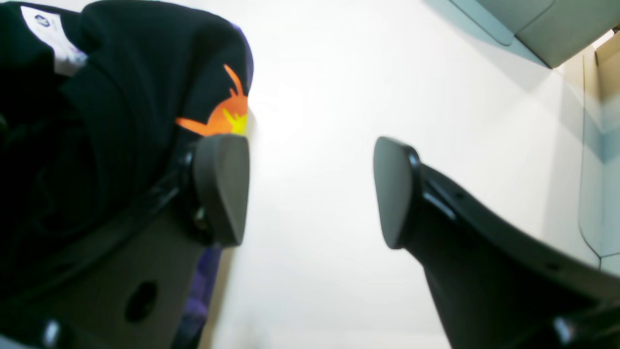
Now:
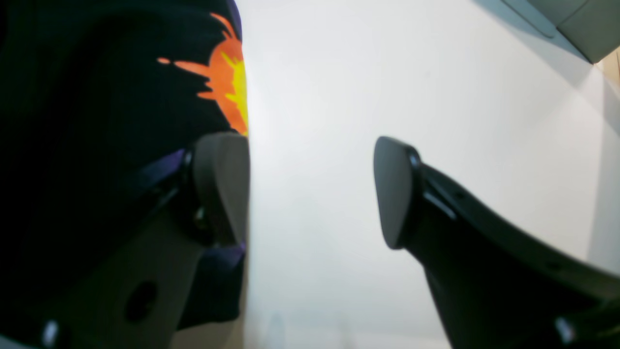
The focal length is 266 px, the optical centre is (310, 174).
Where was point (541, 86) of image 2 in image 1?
[500, 90]
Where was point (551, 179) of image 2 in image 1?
[509, 177]
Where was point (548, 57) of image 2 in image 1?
[506, 63]
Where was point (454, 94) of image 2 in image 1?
[418, 100]
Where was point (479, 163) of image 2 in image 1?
[441, 165]
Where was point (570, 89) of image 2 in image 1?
[527, 93]
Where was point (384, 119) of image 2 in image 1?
[350, 125]
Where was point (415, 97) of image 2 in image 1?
[381, 103]
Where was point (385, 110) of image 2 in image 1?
[352, 116]
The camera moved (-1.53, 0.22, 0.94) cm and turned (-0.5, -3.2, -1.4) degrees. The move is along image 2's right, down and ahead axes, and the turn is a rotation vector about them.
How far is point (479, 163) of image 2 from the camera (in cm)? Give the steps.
Match in image 1: (441, 165)
Lens distortion: small
With the camera's turn undone = (441, 165) rotated by (0.5, 3.2, 1.4) degrees = (460, 166)
Shift in x = 460 - 479 = -19 px
Pixels from centre = 460 - 310 = 150 px
Depth = (focal length * move right - pixels from centre * move ahead) / shift = (266 * (-1.53) - 150 * 0.94) / (-19) = (-406.98 - 141) / (-19) = -547.98 / (-19) = 28.8 cm
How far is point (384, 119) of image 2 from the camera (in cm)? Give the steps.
Match in image 1: (350, 125)
Lens distortion: small
With the camera's turn undone = (350, 125) rotated by (0.5, 3.2, 1.4) degrees = (367, 123)
Shift in x = 367 - 384 = -17 px
Pixels from centre = 367 - 310 = 57 px
Depth = (focal length * move right - pixels from centre * move ahead) / shift = (266 * (-1.53) - 57 * 0.94) / (-17) = (-406.98 - 53.58) / (-17) = -460.56 / (-17) = 27.1 cm
